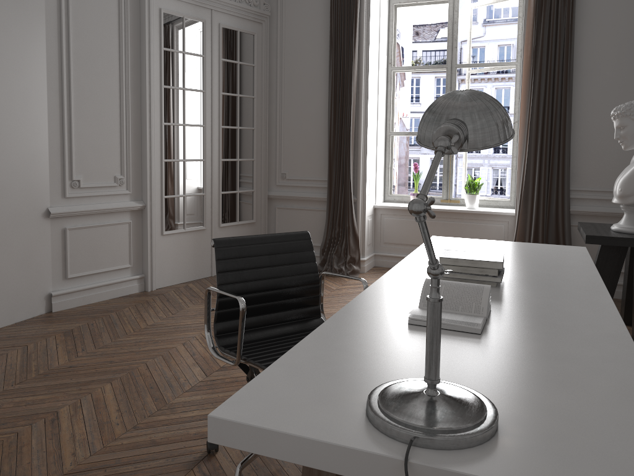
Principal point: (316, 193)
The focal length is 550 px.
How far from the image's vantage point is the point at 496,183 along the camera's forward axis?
28.3ft

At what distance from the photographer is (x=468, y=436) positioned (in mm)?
1021

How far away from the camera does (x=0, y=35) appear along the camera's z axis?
149 inches

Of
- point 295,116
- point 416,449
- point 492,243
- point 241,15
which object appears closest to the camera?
point 416,449

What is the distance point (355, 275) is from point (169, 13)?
3053 mm

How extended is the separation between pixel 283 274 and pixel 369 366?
1036 millimetres

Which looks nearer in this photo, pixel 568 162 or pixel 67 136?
pixel 67 136

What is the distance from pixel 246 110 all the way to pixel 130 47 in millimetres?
1431

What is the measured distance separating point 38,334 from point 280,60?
3.64m

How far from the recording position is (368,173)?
5776 millimetres

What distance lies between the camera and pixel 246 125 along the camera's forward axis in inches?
228

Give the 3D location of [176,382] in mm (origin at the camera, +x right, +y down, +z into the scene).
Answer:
(-776, 1046, 3029)

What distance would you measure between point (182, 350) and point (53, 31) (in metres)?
2.60

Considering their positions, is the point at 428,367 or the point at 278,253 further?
the point at 278,253

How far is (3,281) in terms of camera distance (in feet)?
12.8

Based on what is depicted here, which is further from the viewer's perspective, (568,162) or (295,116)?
(295,116)

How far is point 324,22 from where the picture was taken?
19.0 ft

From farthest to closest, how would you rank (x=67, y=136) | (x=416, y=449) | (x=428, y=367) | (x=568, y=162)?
(x=568, y=162) > (x=67, y=136) > (x=428, y=367) > (x=416, y=449)

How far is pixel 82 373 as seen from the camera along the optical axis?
10.3 ft

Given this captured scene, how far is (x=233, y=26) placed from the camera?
5.53 m

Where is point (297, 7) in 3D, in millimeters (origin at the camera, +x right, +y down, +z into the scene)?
(-210, -2005, 5892)

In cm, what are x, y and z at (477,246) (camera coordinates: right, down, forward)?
(94, 31, 319)

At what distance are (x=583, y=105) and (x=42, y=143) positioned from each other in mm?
4568
